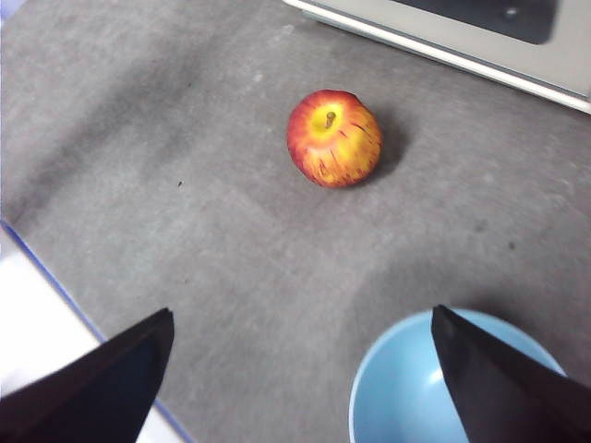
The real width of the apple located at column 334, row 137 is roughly 7.9 centimeters.
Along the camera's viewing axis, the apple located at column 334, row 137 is 30.8 centimeters out.
